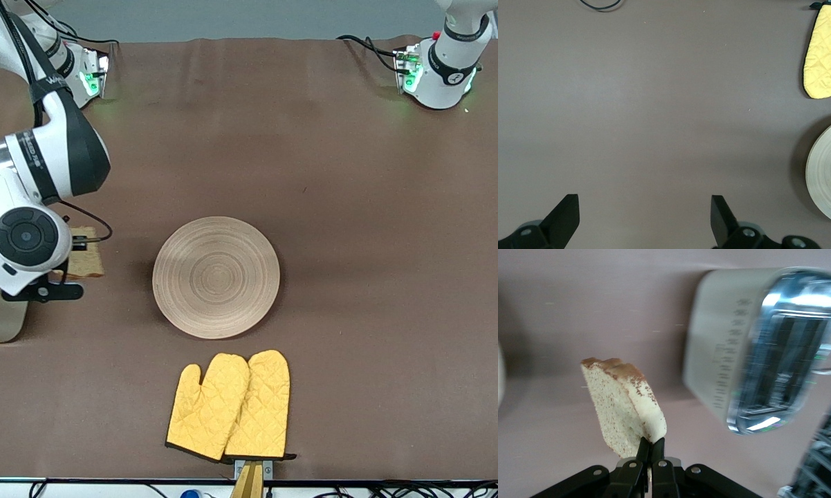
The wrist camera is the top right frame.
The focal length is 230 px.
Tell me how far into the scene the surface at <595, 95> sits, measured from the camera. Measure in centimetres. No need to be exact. It's roughly 61 centimetres from the lens.
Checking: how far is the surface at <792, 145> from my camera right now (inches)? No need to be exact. The surface at <792, 145> sits about 24 inches away.
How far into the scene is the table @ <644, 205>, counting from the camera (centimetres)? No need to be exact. Roughly 63 centimetres from the viewpoint.
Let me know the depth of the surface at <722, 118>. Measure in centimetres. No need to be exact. Approximately 60 centimetres.
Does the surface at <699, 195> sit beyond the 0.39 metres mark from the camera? yes
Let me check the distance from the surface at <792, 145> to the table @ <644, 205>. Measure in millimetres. Close to 432 millimetres.
